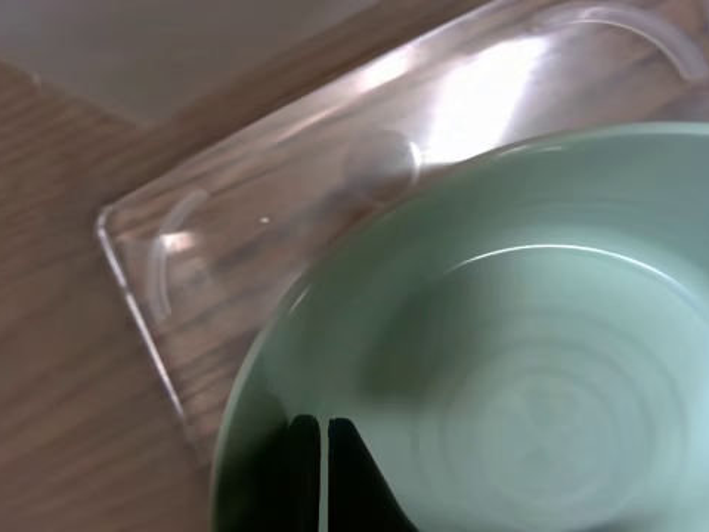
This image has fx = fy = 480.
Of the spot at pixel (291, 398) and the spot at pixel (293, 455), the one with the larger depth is the spot at pixel (291, 398).
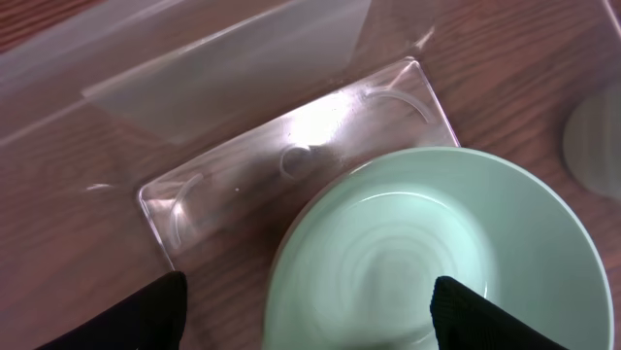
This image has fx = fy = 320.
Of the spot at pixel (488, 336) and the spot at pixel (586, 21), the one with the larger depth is the spot at pixel (586, 21).
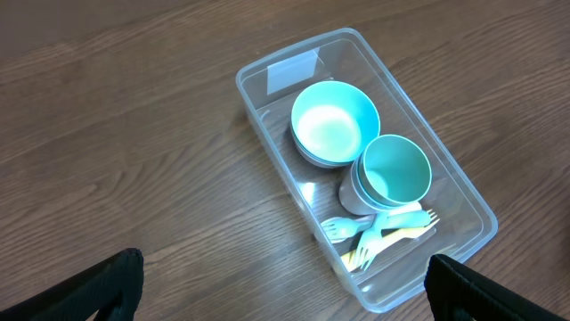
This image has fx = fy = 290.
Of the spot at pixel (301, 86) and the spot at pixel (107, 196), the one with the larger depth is the spot at pixel (301, 86).
